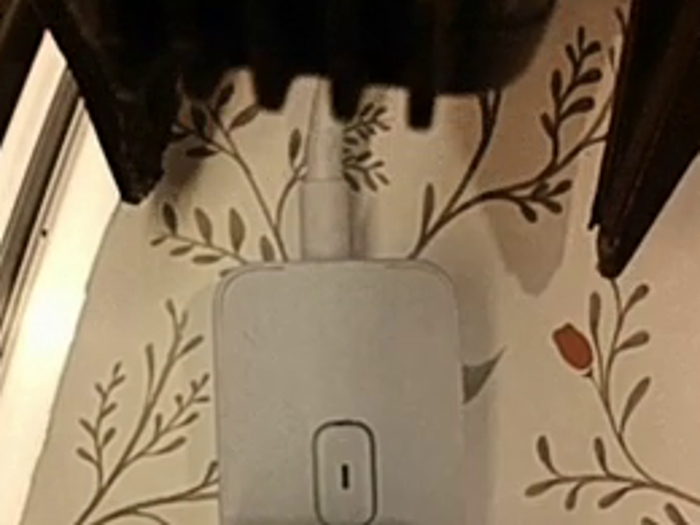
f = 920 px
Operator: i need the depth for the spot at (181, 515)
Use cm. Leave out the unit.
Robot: 17.7
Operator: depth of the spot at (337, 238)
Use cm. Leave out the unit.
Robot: 17.5
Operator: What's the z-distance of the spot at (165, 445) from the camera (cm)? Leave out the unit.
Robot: 17.9
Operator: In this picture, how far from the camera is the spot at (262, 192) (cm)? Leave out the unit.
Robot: 19.1
